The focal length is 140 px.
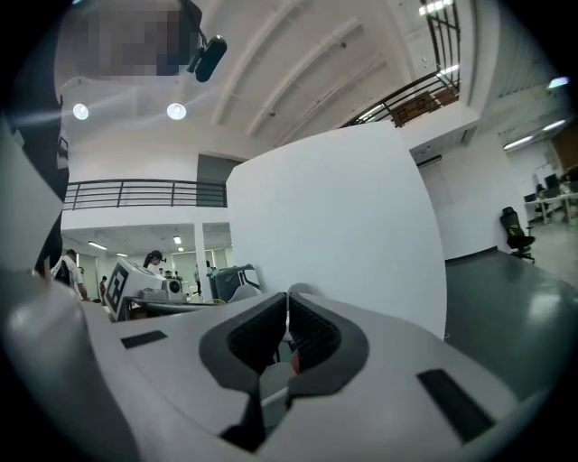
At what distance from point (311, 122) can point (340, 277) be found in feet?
19.643

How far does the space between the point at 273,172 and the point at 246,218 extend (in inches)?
44.55

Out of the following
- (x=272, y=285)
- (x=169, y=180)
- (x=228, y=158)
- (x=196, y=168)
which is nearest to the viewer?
(x=272, y=285)

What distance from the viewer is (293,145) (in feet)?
5.523

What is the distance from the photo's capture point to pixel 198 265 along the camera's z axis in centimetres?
293.5

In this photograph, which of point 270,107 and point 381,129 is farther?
point 270,107

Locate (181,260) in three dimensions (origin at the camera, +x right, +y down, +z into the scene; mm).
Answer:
(-5740, 1734, 5965)

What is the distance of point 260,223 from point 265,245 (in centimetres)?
39.4

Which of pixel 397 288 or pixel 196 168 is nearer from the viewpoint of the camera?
pixel 397 288

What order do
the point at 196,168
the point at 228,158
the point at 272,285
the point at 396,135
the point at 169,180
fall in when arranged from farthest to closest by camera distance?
1. the point at 228,158
2. the point at 196,168
3. the point at 169,180
4. the point at 272,285
5. the point at 396,135

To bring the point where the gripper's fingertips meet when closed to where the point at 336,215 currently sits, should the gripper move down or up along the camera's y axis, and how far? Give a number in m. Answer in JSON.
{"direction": "up", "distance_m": 0.173}

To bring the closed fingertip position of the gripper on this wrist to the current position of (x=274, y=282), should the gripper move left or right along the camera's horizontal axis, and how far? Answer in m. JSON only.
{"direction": "left", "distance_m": 0.244}

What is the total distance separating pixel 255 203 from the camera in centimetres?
241.4

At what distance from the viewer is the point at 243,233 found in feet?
9.153

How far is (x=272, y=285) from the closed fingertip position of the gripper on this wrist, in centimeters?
219.0

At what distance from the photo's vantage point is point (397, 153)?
2.763ft

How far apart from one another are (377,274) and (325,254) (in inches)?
21.14

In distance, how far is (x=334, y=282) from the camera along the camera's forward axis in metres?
1.305

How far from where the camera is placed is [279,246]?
6.342 feet

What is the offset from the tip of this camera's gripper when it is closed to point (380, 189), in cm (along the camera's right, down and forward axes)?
(74.9, -36.9, 86.9)

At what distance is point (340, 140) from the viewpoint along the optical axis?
1.204m

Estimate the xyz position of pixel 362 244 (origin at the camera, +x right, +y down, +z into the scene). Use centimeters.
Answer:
(63.5, 15.3, 110.6)

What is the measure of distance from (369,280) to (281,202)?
4.674 feet

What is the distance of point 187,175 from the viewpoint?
132.32 inches

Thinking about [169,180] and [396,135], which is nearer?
[396,135]

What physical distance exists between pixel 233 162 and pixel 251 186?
2.880 metres

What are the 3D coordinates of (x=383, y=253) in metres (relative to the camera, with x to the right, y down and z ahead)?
(0.759, 0.209, 0.973)
